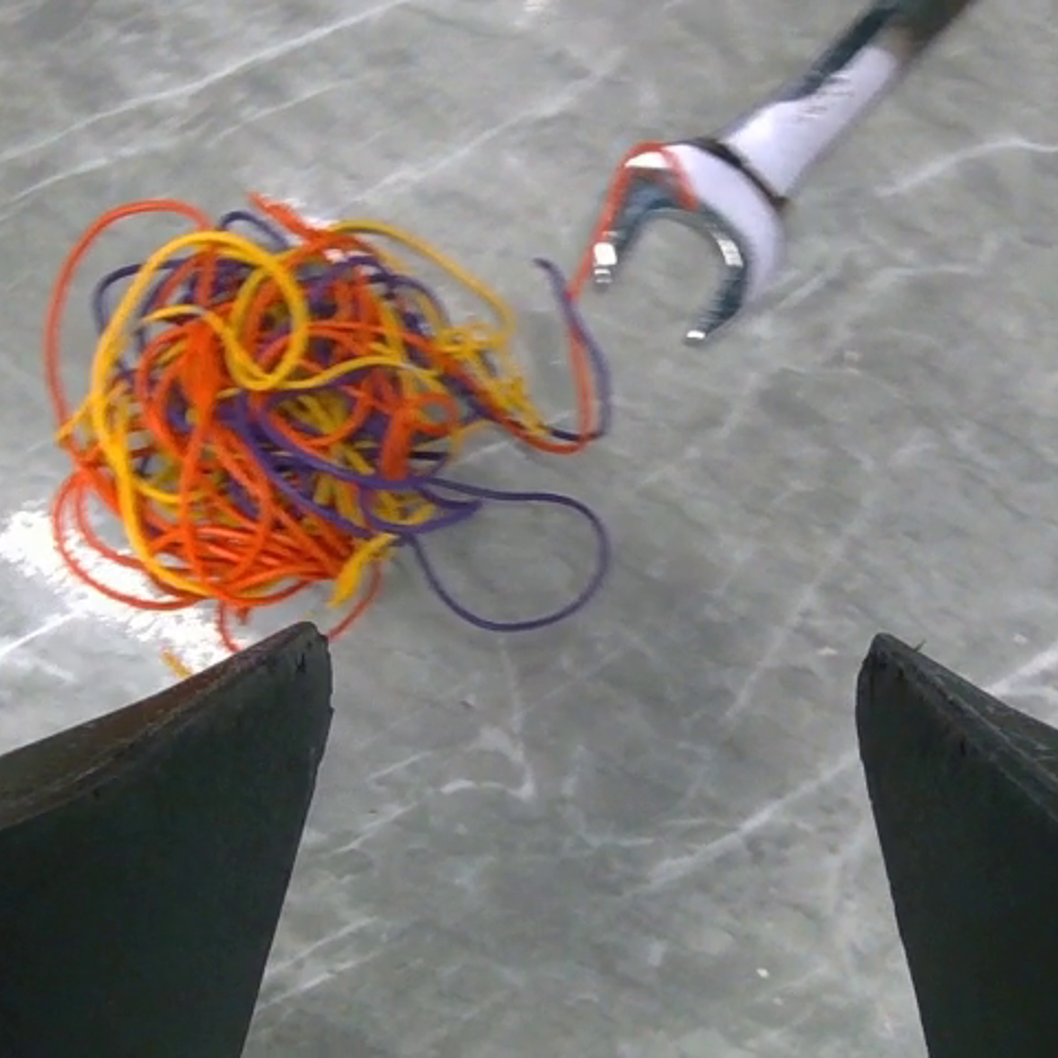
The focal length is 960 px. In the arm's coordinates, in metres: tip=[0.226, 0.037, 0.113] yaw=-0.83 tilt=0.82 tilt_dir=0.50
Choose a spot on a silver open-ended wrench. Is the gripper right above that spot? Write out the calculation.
Silver open-ended wrench: at (741, 166)
Going straight down, the gripper lands at: (513, 564)
Offset right in the image ~ 0.056 m
Offset up in the image ~ 0.103 m
Image right, in the arm's axes = (cos(yaw), sin(yaw)) = (cos(-0.83), sin(-0.83)) = (0.675, -0.738)
Image up, in the arm's axes = (-sin(yaw), cos(yaw)) = (0.738, 0.675)
Move = offset right * image right + offset up * image up = 0.056 * (0.675, -0.738) + 0.103 * (0.738, 0.675) = (0.114, 0.028) m
New position = tip + move = (0.226, 0.037) + (0.114, 0.028) = (0.340, 0.065) m
Length of the move = sqrt(0.114**2 + 0.028**2) = 0.117 m
Lined up (within 0.02 m)? 0.117 >= 0.02, so no
